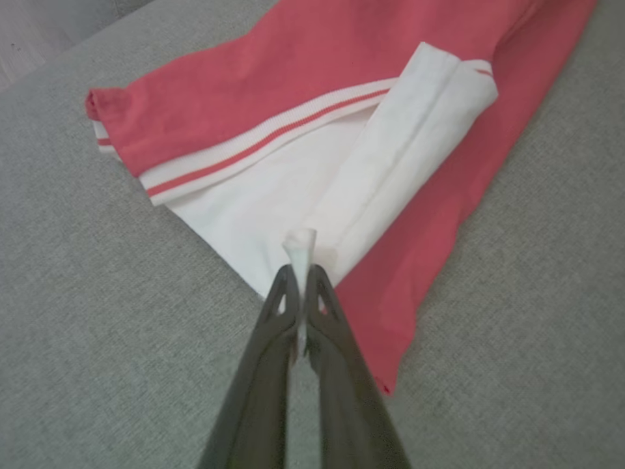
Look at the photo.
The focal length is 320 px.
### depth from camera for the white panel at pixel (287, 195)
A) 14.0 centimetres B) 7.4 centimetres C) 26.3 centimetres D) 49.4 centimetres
A) 14.0 centimetres

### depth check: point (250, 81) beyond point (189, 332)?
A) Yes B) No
A) Yes

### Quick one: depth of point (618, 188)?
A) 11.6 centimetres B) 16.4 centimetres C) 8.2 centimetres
B) 16.4 centimetres

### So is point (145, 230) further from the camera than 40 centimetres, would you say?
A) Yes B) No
B) No

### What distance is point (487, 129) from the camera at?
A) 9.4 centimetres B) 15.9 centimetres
B) 15.9 centimetres

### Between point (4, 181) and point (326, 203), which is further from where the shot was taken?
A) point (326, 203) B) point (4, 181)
B) point (4, 181)

